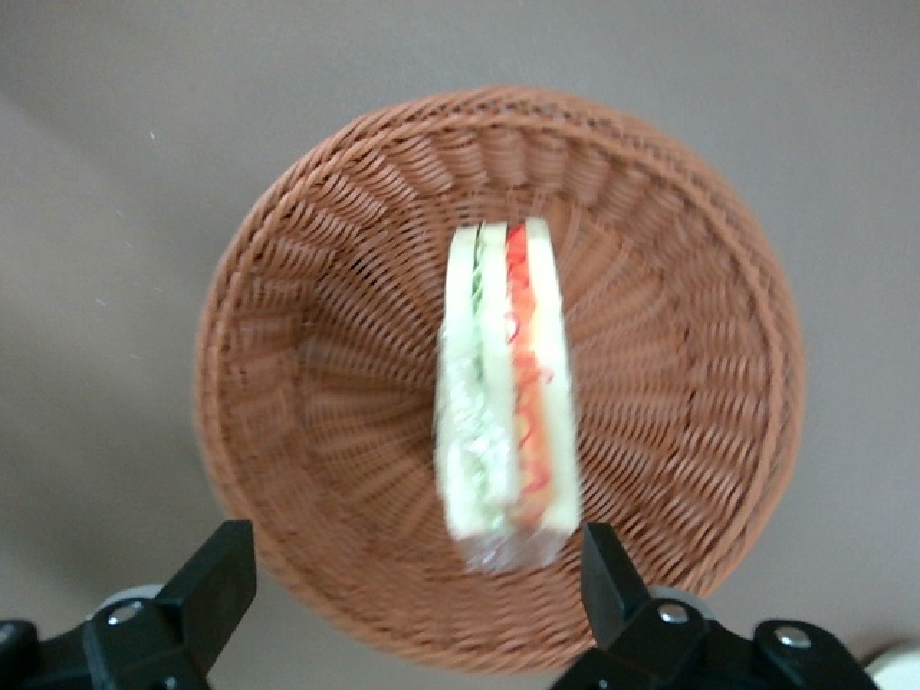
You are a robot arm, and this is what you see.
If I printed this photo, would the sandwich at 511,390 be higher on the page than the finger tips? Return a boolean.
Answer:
True
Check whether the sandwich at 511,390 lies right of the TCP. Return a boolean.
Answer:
True
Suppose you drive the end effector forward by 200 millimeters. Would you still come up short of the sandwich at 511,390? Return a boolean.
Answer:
False
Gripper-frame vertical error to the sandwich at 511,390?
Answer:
Up: 28 millimeters
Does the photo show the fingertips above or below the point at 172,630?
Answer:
Above
